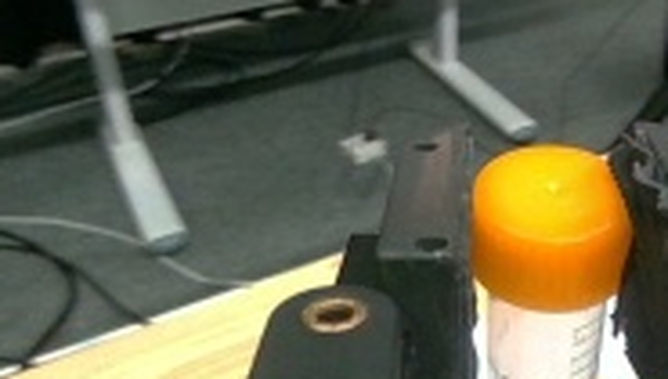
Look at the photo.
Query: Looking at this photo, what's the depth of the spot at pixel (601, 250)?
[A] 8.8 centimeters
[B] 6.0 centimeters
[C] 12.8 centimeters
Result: A
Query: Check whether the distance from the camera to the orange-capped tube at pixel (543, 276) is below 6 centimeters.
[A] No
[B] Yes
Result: A
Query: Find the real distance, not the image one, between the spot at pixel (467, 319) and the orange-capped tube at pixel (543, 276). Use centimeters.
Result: 1.6 centimeters
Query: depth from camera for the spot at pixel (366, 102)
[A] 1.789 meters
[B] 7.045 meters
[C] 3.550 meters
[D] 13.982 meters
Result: A
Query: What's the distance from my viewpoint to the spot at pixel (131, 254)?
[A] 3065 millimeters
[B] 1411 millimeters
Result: B
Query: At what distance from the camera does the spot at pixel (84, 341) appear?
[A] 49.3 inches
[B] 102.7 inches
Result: A
